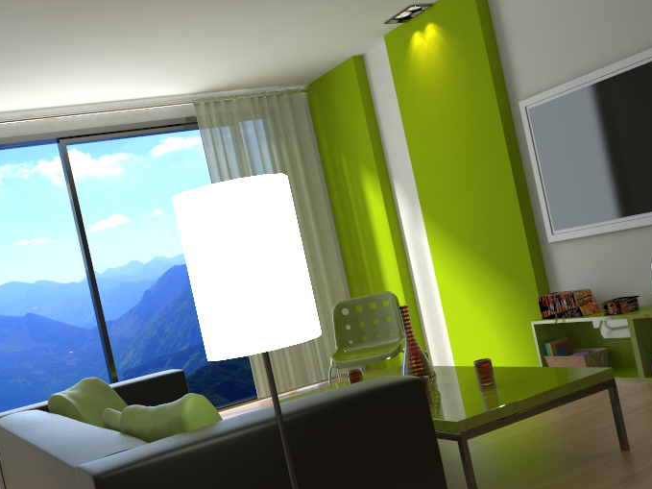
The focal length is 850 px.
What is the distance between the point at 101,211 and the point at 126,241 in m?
0.58

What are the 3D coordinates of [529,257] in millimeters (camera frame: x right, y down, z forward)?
(1342, 89, 5599)

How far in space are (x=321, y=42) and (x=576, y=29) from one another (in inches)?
80.6

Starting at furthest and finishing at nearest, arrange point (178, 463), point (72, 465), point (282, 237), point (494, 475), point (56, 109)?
1. point (56, 109)
2. point (494, 475)
3. point (72, 465)
4. point (178, 463)
5. point (282, 237)

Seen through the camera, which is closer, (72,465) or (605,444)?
(72,465)

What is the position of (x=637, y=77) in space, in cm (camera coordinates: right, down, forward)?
(171, -92, 470)

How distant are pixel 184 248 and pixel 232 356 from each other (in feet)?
0.93

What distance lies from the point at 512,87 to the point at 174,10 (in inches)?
87.3

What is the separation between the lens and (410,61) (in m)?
6.36

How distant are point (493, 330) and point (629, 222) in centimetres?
147

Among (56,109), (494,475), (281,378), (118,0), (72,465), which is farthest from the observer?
(281,378)

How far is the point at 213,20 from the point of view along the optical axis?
17.5 ft

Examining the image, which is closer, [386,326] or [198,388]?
[386,326]

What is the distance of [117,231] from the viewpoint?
42.6ft

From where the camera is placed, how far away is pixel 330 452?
237cm

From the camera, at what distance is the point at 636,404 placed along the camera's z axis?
165 inches

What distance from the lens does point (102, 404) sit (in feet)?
13.7

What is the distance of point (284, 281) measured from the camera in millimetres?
1953

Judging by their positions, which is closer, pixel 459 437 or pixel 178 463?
pixel 178 463

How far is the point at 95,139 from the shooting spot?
273 inches

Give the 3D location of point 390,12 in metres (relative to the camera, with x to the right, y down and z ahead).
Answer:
(0.45, -1.62, 6.00)

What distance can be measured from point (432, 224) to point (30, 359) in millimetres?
7967

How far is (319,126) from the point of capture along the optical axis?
7.72 meters
